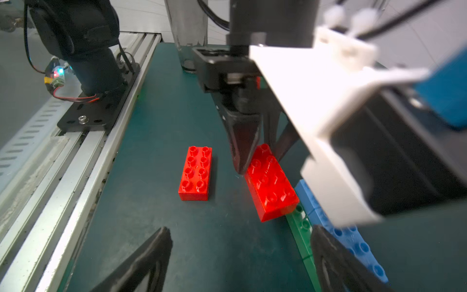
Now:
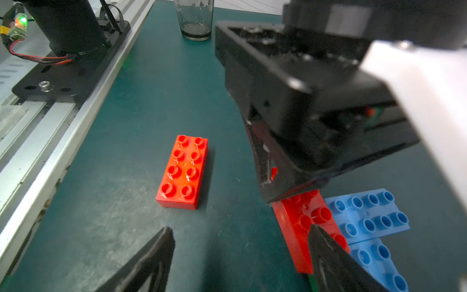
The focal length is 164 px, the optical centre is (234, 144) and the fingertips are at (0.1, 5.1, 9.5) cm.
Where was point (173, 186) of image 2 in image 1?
[190, 182]
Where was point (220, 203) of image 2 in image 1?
[224, 194]
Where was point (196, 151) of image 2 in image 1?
[204, 156]
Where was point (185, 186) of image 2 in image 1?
[199, 181]
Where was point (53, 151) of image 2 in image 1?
[93, 168]
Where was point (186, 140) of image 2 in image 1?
[196, 149]
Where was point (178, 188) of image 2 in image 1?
[194, 183]
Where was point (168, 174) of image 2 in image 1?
[185, 174]
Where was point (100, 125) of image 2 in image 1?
[126, 145]
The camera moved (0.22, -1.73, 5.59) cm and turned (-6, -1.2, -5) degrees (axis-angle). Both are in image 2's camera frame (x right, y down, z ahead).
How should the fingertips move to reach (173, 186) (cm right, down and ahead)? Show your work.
Same point in image 1: (190, 182)
Lens distortion: small
With the camera's turn undone = (190, 182) rotated by (6, 1.2, 5) degrees = (192, 160)
Parallax in y = 160 - 186 = -26 px
Pixels from centre = 160 - 144 = 16 px
Depth = (focal length * move down - pixels from centre * move ahead) / parallax = (164 * (-1.73) - 16 * 5.59) / (-26) = (-283.72 - 89.44) / (-26) = -373.16 / (-26) = 14.4 cm
Right of the camera ≈ -5.4 cm
Down from the camera ≈ 3.4 cm
Offset = (right, down, depth) - fingertips = (-5.4, 3.4, 14.4) - (0.1, 5.1, 9.5) = (-5.5, -1.7, 4.9) cm
Between the fingers? no
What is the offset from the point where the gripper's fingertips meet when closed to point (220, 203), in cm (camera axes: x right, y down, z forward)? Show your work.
Same point in image 1: (224, 194)
Lens distortion: small
With the camera's turn undone = (224, 194) rotated by (6, 1.2, 5) degrees = (224, 175)
Parallax in y = 175 - 203 = -28 px
Pixels from centre = 175 - 144 = 31 px
Depth = (focal length * move down - pixels from centre * move ahead) / parallax = (164 * (-1.73) - 31 * 5.59) / (-28) = (-283.72 - 173.29) / (-28) = -457.01 / (-28) = 16.3 cm
Right of the camera ≈ -1.4 cm
Down from the camera ≈ 5.5 cm
Offset = (right, down, depth) - fingertips = (-1.4, 5.5, 16.3) - (0.1, 5.1, 9.5) = (-1.5, 0.4, 6.8) cm
Between the fingers? no
